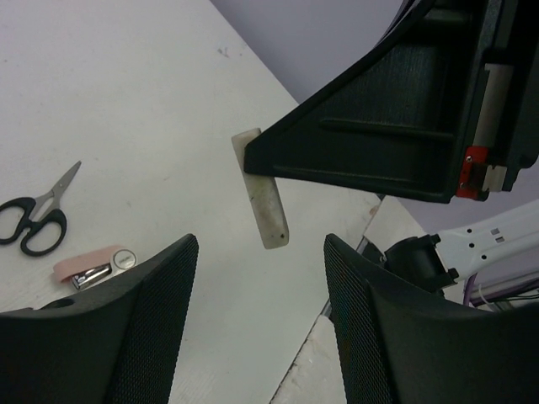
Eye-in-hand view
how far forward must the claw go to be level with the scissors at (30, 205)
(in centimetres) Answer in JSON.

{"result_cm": 12.3}

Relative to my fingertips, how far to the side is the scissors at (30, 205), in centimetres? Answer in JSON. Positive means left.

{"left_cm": 22.0}

